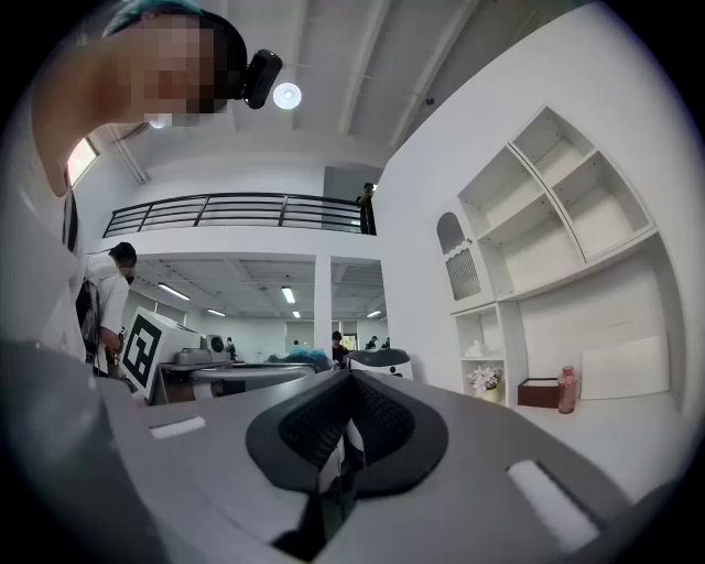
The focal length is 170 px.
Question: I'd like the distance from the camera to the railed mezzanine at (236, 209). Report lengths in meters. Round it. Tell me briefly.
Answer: Somewhere near 2.5 meters.

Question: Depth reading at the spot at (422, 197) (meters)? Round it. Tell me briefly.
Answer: Maybe 1.5 meters.

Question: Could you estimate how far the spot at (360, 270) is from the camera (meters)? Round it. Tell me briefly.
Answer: 3.2 meters from the camera.

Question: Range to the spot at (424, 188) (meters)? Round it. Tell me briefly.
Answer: Maybe 1.5 meters.

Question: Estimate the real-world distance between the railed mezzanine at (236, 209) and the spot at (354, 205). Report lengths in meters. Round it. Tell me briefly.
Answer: About 2.2 meters apart.

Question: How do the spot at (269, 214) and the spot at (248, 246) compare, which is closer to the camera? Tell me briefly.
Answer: The spot at (248, 246), it seems.

